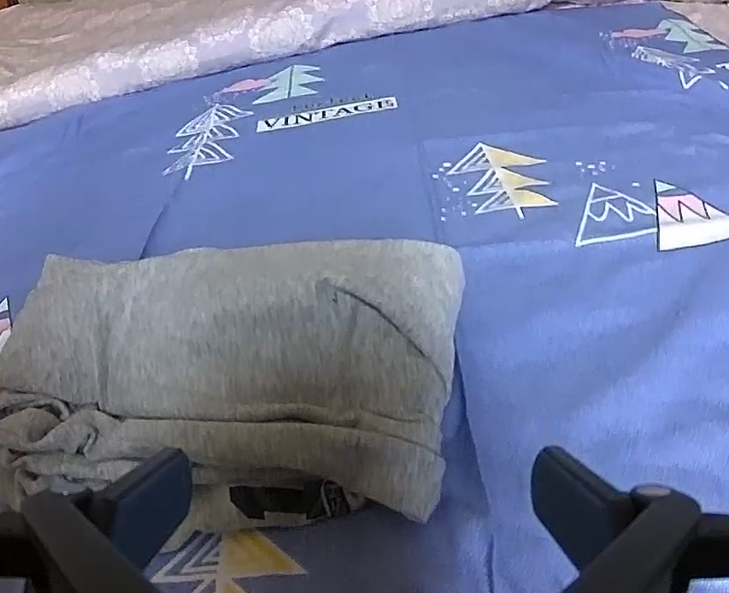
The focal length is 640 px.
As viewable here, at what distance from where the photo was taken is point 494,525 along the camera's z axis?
0.270 m

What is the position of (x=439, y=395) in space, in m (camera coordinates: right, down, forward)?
(0.037, 0.048, 0.307)

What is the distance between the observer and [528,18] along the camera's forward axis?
0.926 m

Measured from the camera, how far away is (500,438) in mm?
314

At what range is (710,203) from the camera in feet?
1.497

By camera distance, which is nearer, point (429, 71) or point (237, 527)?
point (237, 527)

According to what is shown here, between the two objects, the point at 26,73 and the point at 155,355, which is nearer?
the point at 155,355

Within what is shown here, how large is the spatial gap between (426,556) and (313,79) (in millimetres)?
723

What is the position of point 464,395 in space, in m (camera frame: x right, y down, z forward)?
(0.054, 0.054, 0.342)

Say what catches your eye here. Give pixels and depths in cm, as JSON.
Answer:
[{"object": "rolled pale quilt", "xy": [269, 5], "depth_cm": 96.2}]

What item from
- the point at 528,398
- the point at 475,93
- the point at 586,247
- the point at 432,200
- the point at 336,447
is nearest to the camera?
the point at 336,447

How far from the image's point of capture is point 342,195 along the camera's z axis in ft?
1.885

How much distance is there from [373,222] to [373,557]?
31.3 cm

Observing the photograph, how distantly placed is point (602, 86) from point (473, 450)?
0.538 meters

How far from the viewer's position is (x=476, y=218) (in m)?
0.499

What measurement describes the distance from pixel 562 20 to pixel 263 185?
59.4 cm

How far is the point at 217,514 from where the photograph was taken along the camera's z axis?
0.286 metres

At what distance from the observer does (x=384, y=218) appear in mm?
529
